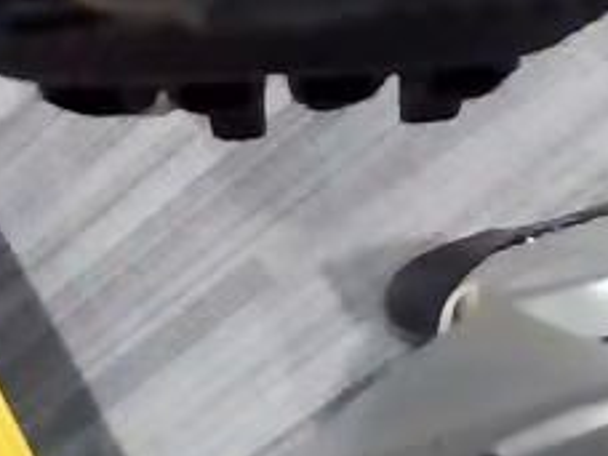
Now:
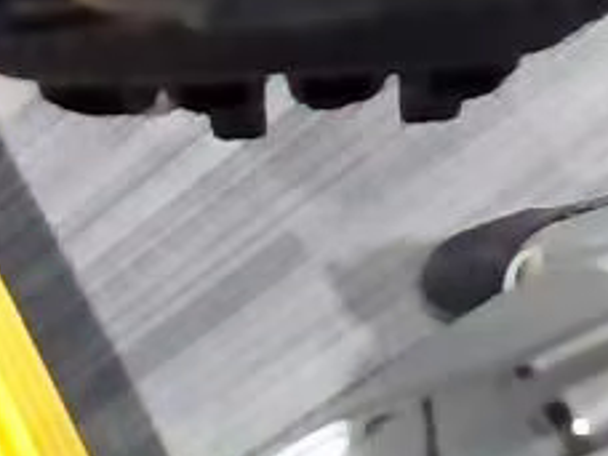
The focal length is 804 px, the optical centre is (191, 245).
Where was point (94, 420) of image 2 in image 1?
[58, 454]
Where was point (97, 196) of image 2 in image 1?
[63, 223]
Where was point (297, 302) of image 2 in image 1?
[265, 325]
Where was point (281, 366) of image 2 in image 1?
[248, 392]
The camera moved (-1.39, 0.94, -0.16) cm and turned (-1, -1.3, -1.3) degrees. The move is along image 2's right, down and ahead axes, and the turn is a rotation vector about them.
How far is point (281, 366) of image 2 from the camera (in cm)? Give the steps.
In image 1: (248, 392)
Lens distortion: small
With the camera's turn undone = (248, 392) rotated by (1, 1.3, 1.3) degrees = (263, 379)
Parallax in x = 263 - 281 = -18 px
Pixels from centre = 263 - 191 = 72 px
Depth = (focal length · move right - pixels from centre · move ahead) / parallax = (804 · (-1.39) - 72 · (-0.16)) / (-18) = (-1117.56 - (-11.52)) / (-18) = -1106.04 / (-18) = 61.4 cm
